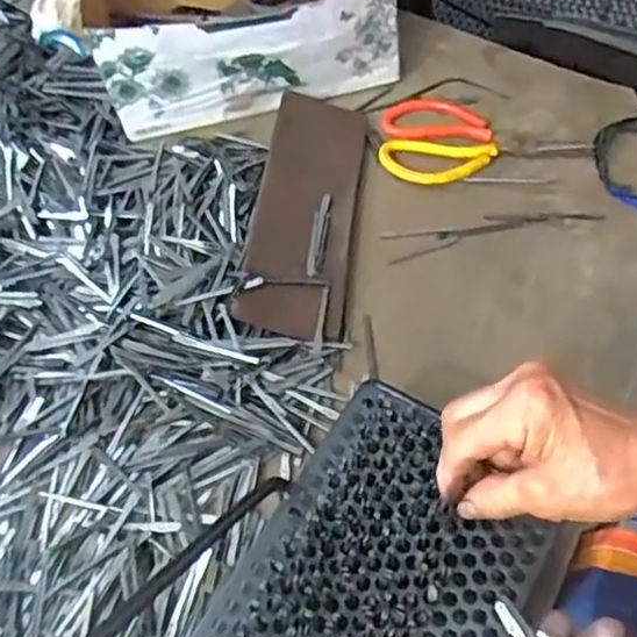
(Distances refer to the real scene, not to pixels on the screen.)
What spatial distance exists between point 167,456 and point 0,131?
0.406 meters

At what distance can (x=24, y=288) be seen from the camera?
24.03 inches

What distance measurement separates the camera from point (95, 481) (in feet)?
1.686

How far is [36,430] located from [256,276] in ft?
0.636

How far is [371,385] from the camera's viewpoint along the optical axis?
46.5 cm

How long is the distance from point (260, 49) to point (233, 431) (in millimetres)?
356

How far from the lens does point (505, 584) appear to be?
0.393 m

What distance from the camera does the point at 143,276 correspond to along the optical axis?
1.949 ft

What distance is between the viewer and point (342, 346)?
0.565m

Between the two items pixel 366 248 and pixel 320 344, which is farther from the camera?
pixel 366 248

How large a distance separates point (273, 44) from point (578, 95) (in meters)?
0.302

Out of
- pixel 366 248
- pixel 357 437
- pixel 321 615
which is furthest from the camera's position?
pixel 366 248

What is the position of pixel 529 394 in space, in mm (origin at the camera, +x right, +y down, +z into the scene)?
(100, 36, 345)

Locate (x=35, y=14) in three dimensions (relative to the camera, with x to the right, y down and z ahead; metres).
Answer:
(-0.306, -0.329, 0.814)

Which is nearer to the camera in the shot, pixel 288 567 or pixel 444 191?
pixel 288 567

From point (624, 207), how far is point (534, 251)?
90mm

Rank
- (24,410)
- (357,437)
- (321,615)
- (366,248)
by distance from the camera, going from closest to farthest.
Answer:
1. (321,615)
2. (357,437)
3. (24,410)
4. (366,248)

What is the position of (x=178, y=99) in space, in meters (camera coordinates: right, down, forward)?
(-0.132, -0.207, 0.704)

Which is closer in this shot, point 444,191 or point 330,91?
point 444,191

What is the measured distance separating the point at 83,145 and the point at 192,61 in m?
0.137

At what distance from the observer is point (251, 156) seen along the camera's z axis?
696 mm

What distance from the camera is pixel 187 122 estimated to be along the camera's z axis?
72.5 cm

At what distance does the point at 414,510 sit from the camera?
0.416 meters
